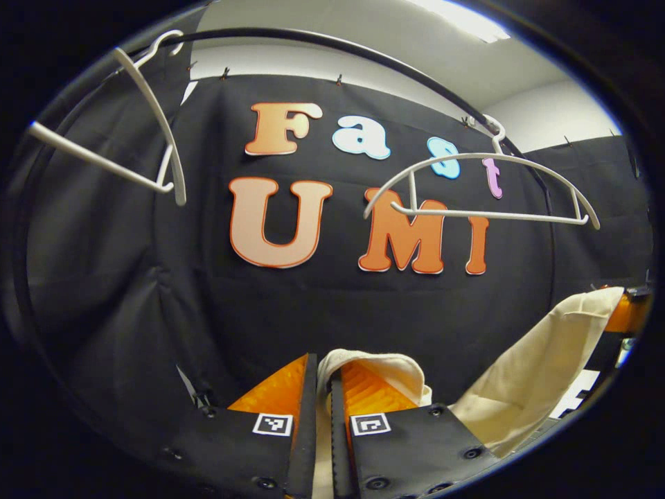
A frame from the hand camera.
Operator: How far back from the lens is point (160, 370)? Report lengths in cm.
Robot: About 44.1 cm.
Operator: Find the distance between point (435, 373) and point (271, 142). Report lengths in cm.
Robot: About 126.8 cm.
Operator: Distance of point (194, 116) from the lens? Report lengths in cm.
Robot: About 62.5 cm.
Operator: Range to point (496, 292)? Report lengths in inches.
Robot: About 32.2 in.
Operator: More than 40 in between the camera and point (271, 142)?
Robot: Nope.
